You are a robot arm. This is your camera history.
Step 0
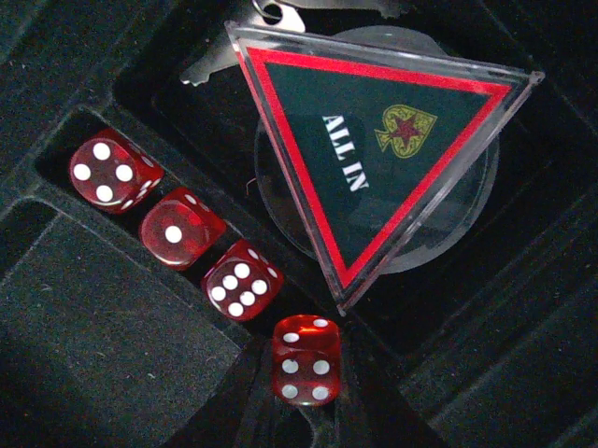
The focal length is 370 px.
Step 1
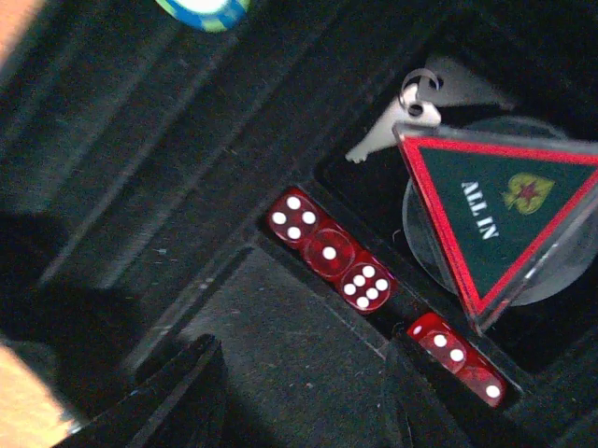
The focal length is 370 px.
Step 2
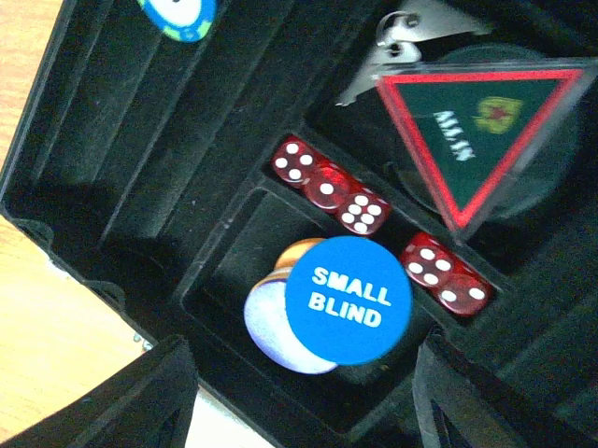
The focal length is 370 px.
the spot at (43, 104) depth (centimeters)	15.4
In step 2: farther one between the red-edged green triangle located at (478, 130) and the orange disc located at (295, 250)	orange disc
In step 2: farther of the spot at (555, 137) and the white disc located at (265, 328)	white disc located at (265, 328)
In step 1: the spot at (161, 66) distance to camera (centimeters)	13.3
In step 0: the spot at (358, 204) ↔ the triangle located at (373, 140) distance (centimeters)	1.5
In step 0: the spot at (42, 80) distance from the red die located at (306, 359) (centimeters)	9.5
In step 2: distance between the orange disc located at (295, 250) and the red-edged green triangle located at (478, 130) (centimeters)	8.0
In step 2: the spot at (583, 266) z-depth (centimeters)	13.4
